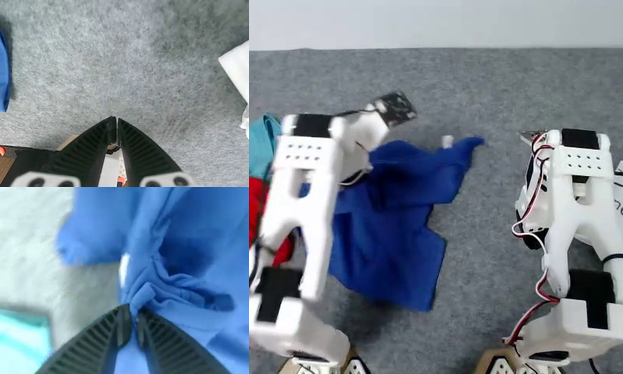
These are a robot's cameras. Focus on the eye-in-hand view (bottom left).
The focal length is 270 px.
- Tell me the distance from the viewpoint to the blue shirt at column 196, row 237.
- 170 millimetres or so.
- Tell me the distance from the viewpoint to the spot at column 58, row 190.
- 208 millimetres or so.
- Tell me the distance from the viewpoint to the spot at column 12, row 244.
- 234 millimetres or so.
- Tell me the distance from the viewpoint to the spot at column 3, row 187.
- 219 millimetres or so.
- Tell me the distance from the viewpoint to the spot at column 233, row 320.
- 186 millimetres or so.
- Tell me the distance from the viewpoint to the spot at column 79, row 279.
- 227 millimetres or so.
